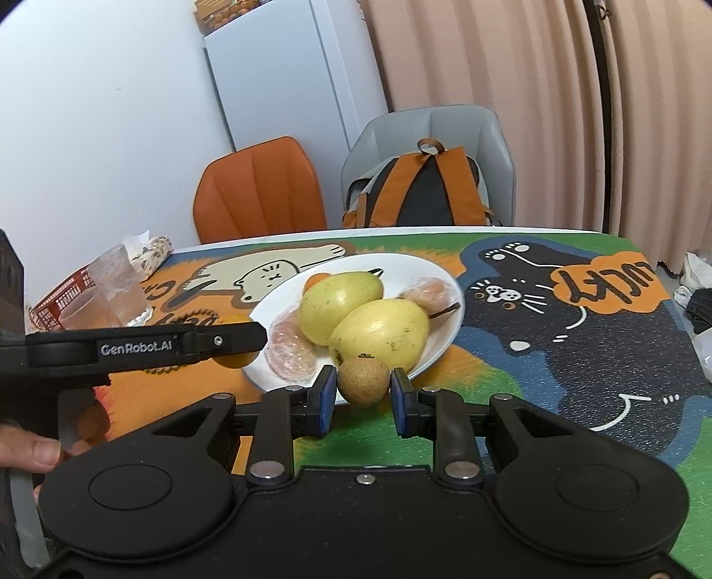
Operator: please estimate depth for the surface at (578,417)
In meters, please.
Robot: Somewhere near 0.189 meters.
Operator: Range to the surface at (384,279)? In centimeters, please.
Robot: Depth: 35.5 centimeters.
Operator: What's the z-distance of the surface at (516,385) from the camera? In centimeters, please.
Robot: Somewhere near 23.0 centimeters.
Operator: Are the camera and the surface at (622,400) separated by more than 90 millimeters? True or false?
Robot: true
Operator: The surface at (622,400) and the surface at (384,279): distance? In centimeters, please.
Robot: The distance is about 26.1 centimeters.
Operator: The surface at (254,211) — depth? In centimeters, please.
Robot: I'd estimate 112.7 centimeters.
